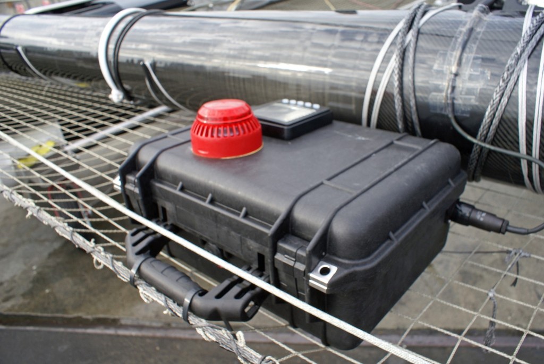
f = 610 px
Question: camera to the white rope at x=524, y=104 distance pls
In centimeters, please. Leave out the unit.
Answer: 86.0

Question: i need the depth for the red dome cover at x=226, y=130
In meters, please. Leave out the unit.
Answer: 0.836

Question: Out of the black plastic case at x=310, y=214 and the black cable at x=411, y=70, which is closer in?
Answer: black plastic case

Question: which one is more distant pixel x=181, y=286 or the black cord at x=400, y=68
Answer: black cord at x=400, y=68

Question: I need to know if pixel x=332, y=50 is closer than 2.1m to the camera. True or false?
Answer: true

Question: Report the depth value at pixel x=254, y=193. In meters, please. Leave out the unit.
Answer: 0.760

